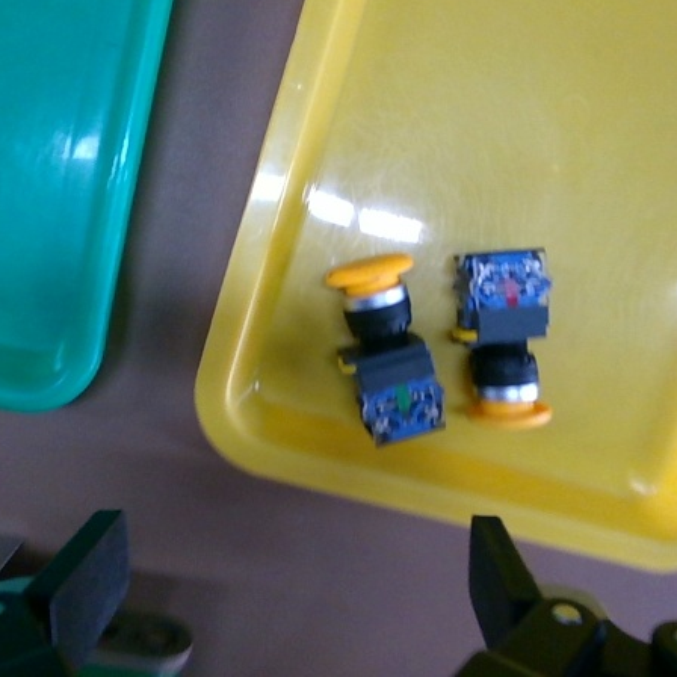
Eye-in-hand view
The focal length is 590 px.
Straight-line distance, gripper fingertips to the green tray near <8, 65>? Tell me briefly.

Around 22.6 centimeters, I'd say.

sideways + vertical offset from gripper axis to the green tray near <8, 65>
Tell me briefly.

You'd move 13.0 centimeters left and 15.5 centimeters up.

